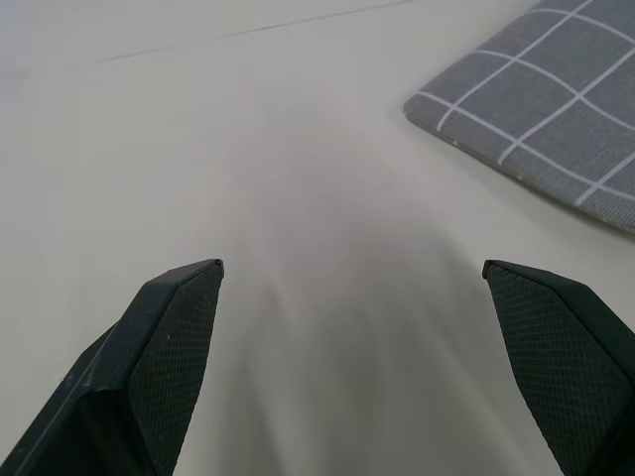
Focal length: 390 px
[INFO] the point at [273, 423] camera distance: 11.4 centimeters
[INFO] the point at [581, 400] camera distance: 6.5 centimeters
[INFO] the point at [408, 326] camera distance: 12.8 centimeters
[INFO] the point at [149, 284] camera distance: 7.5 centimeters
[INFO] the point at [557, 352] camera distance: 7.2 centimeters
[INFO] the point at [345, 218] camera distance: 15.7 centimeters
